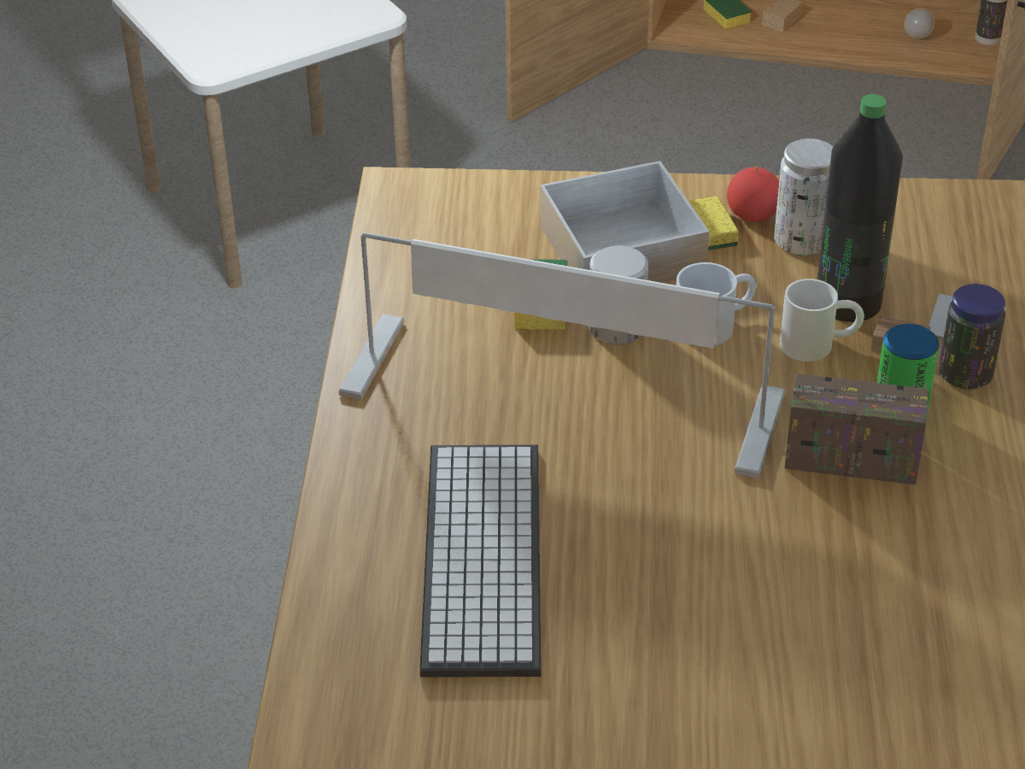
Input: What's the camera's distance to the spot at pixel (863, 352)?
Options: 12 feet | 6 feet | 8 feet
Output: 8 feet
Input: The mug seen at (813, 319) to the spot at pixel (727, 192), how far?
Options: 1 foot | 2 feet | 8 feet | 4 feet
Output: 1 foot
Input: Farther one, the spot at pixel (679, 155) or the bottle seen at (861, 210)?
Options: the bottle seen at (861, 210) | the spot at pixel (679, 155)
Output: the spot at pixel (679, 155)
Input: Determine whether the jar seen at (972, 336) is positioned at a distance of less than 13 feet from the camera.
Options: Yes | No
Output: Yes
